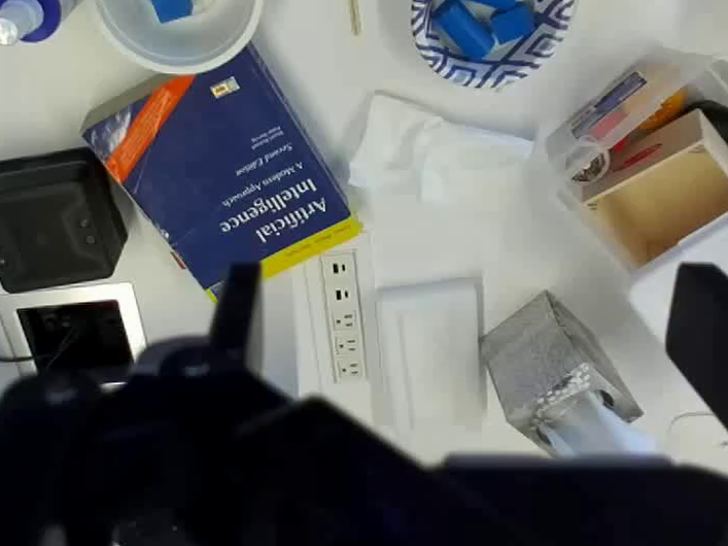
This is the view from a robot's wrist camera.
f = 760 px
Input: With respect to the thick dark-blue book, does the round white plastic bowl seen at x=191, y=44 appear down or up in the frame?
Output: Up.
Input: In the robot's view, is the thick dark-blue book wider than 8 cm? (yes/no)
Output: Yes.
Input: which way would the round white plastic bowl seen at x=191, y=44 have to go, left or right, to be in the middle of the frame horizontally?
Output: Right.
Input: Right or left: which way would the thick dark-blue book need to move to be horizontally centred in the frame?
Output: Right.
